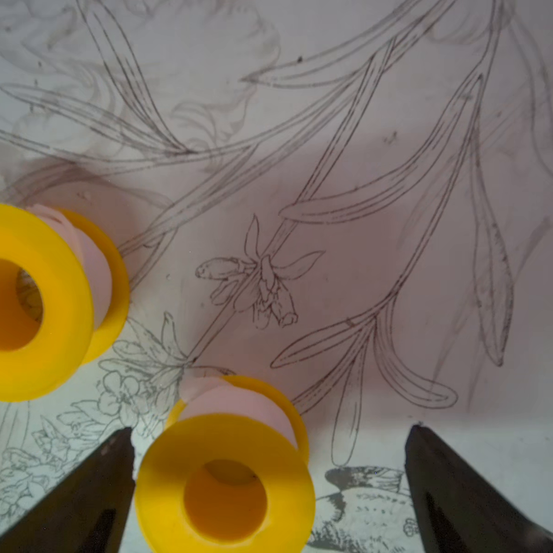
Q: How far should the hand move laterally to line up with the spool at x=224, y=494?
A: Left 0.6 inches
